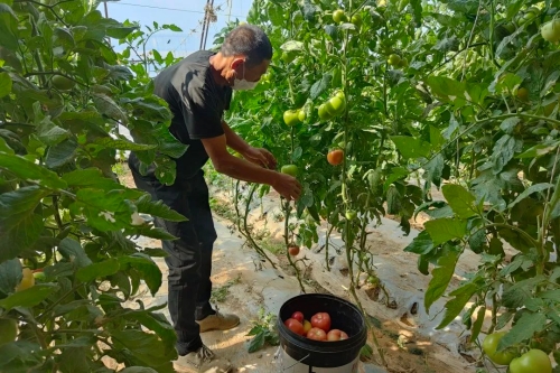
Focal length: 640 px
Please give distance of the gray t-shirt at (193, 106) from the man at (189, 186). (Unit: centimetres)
47.4 cm.
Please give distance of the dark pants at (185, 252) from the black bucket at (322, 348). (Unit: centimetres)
80.7 cm.
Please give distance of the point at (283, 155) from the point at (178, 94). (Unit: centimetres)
66.5 cm.
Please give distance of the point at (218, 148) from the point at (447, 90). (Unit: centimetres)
118.9 cm.
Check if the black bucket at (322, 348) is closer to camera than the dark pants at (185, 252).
Yes.
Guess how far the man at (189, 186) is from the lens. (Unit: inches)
119.7 in.
